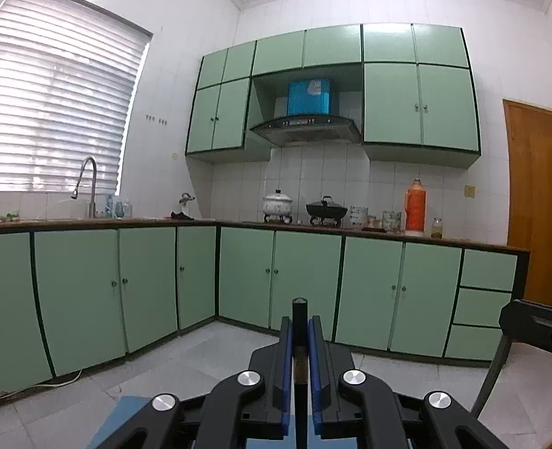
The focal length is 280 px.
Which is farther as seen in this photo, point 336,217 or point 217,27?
point 217,27

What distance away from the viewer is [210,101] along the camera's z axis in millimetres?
2254

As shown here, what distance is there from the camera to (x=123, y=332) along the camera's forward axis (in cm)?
125.4

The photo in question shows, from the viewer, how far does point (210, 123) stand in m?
2.242

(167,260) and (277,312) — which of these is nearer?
(167,260)

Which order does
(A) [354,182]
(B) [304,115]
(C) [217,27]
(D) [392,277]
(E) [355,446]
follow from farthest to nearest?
(C) [217,27] → (A) [354,182] → (B) [304,115] → (D) [392,277] → (E) [355,446]

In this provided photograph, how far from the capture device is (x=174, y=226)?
1649 millimetres

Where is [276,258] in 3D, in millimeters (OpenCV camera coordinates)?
(1, 227, 1829)

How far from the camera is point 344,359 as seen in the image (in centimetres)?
8.3

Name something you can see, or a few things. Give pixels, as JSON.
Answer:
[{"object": "black chopstick", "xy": [300, 419]}]

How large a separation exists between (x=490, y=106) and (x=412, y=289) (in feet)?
5.517

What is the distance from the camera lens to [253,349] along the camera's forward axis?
1.623 meters

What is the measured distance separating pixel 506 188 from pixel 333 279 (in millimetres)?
1548

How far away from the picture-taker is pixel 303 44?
6.114ft

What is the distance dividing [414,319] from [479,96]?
187.7 cm

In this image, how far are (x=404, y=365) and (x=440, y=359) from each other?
0.246 m

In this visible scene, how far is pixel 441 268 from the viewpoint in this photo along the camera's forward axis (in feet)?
4.447

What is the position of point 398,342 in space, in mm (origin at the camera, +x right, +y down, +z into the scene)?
(740, 710, 1452)
